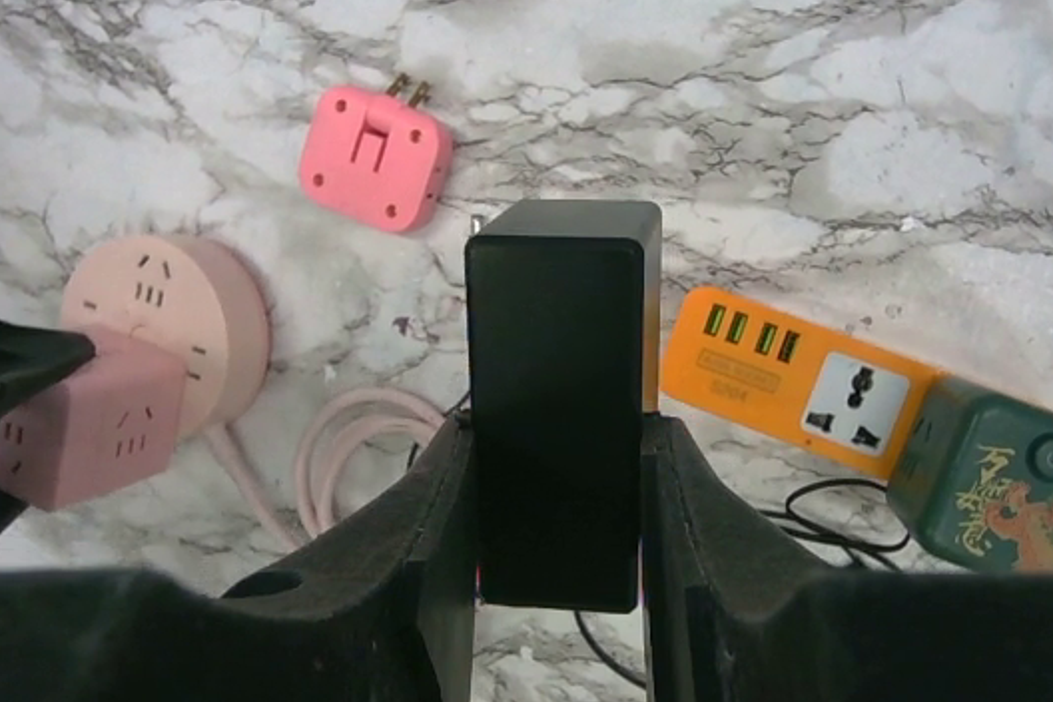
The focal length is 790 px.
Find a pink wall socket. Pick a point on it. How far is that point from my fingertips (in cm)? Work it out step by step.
Where the fingertips would meet: at (579, 435), depth ≈ 14.9 cm
Pink wall socket: at (176, 292), depth ≈ 36.1 cm
Ahead = object depth − fingertip depth = 36.1 − 14.9 = 21.2 cm
Right of the fingertips ≈ -19.6 cm
Down from the fingertips ≈ -3.8 cm
Straight-line distance = √(ahead² + right² + down²) = √(21.2² + (-19.6)² + (-3.8)²) = 29.1 cm
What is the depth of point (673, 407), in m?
0.355
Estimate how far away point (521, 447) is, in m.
0.133
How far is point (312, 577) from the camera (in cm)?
7.6
